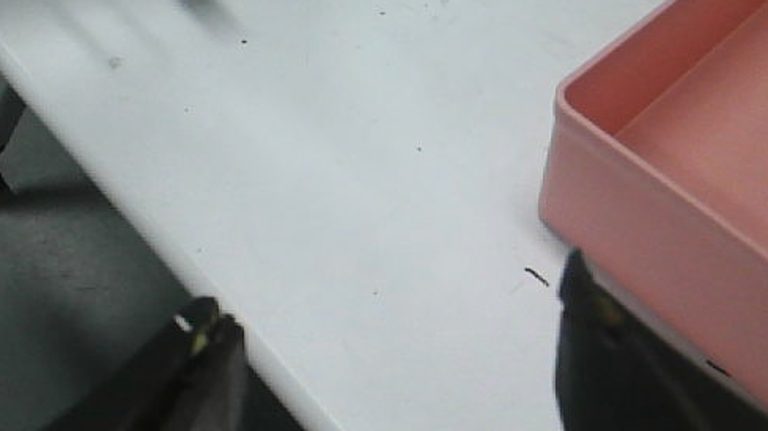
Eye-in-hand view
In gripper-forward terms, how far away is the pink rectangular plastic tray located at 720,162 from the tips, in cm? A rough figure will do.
About 33 cm.
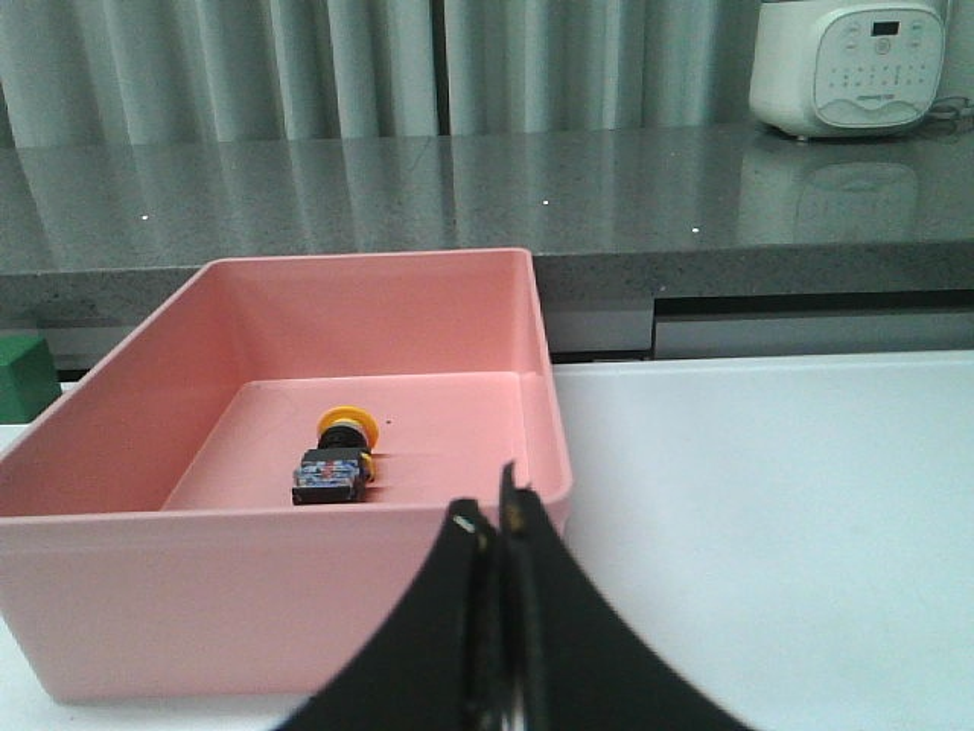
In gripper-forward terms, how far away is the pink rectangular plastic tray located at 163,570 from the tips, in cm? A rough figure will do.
About 14 cm.
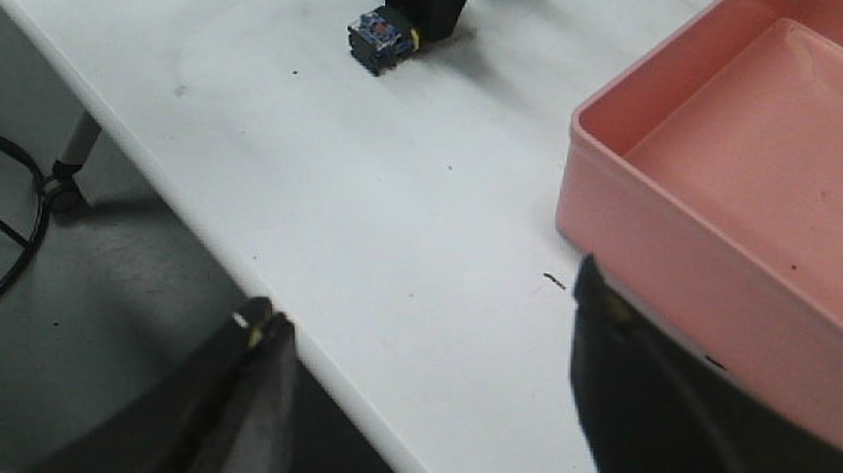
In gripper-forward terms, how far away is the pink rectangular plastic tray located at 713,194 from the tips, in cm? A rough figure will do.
About 32 cm.
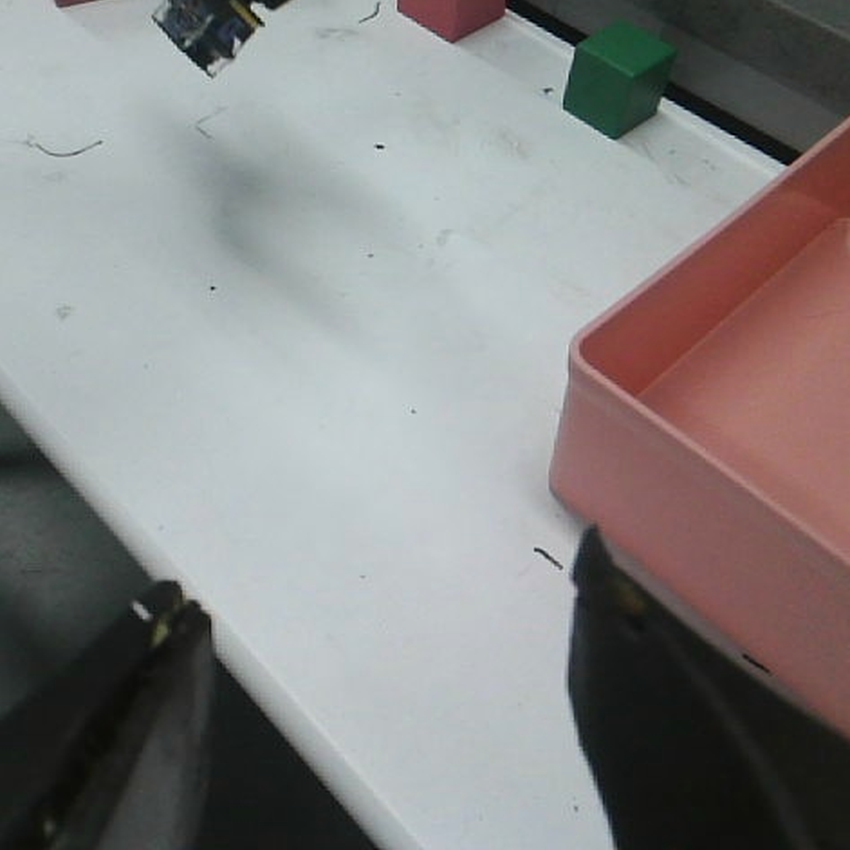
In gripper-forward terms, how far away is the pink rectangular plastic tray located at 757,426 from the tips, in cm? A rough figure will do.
About 33 cm.
